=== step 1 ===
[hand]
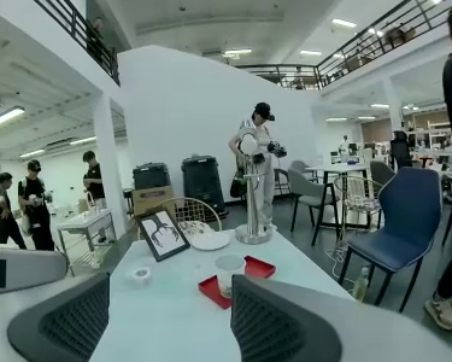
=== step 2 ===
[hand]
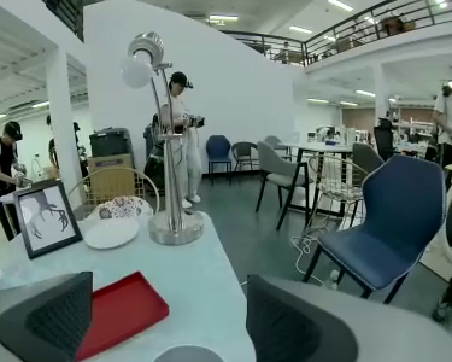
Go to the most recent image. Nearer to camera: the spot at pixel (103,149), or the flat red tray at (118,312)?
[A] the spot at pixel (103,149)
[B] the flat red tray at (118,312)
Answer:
B
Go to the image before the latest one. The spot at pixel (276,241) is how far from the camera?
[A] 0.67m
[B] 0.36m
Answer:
A
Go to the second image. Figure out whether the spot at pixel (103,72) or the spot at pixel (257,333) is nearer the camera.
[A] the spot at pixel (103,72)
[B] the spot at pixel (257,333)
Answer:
B
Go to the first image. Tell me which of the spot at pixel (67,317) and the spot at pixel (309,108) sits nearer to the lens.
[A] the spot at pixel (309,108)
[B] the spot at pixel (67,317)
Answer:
B
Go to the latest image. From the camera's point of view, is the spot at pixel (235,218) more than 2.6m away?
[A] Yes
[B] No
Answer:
B
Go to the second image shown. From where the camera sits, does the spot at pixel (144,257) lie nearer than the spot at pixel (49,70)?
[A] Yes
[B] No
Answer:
A
